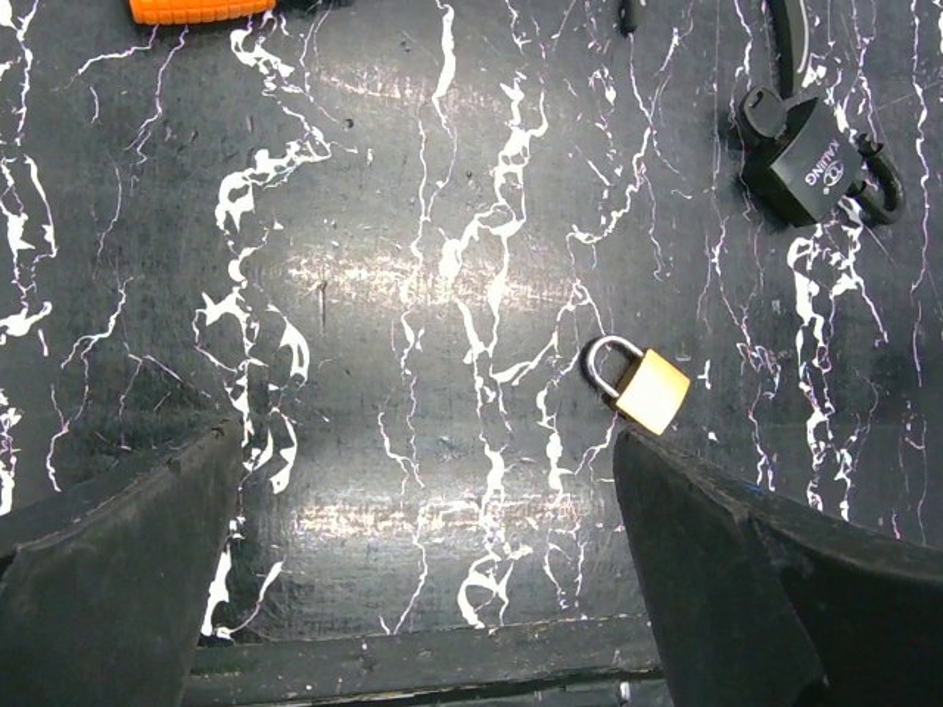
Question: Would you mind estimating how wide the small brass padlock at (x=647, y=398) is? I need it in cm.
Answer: about 3.6 cm

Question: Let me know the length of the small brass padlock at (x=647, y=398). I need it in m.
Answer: about 0.057 m

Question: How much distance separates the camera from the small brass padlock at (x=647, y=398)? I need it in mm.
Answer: about 331 mm

